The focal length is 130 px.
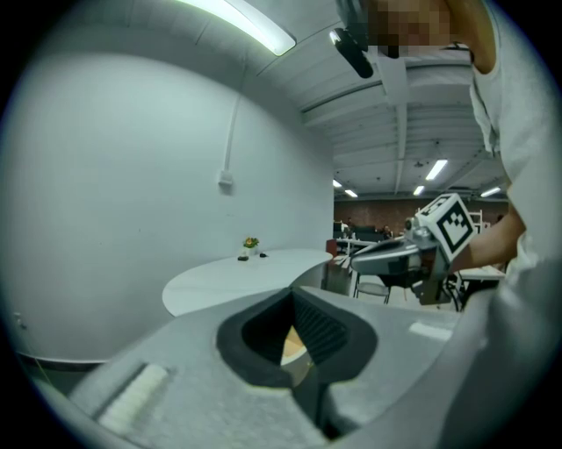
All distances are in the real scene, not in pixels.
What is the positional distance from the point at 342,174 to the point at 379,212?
216.9cm

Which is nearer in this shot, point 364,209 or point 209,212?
point 209,212

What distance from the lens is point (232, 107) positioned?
0.836 m

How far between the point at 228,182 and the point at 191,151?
12.71 inches

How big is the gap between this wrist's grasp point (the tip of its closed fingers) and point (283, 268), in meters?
0.693

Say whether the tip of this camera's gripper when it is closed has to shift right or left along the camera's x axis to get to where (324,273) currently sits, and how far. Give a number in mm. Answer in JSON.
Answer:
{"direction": "right", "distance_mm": 581}

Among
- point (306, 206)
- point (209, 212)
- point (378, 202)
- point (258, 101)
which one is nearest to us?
point (209, 212)

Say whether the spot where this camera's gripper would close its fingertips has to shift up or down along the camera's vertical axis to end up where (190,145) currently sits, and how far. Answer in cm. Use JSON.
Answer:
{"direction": "up", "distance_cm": 54.0}

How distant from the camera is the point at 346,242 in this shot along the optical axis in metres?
4.226

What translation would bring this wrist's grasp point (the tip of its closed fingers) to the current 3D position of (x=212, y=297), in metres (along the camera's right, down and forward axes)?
(-0.284, 0.230, 0.299)

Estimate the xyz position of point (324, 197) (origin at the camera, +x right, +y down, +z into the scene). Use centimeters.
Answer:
(56.1, -36.0, 197.5)

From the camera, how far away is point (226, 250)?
0.889m

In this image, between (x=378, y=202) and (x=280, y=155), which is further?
(x=378, y=202)

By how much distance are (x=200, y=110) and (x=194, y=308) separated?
1153mm

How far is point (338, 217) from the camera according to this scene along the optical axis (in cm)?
509.7

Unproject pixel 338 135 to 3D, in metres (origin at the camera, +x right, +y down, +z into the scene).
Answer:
(0.888, -1.512, 2.007)

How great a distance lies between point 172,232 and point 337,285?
211.7 centimetres

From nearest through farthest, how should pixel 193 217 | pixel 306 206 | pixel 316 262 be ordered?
1. pixel 193 217
2. pixel 316 262
3. pixel 306 206

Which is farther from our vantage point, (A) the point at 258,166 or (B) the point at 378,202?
(B) the point at 378,202

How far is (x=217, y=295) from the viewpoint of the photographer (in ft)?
1.399

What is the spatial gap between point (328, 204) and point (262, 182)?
1.316 meters

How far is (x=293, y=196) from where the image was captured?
1436 millimetres

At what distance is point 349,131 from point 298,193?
1.549 metres

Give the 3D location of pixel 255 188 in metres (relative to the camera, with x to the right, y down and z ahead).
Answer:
(-0.267, -0.277, 1.069)

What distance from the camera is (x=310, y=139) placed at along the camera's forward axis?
1.677m

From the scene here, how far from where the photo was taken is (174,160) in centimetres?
60.1

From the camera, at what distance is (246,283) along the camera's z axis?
0.550 metres
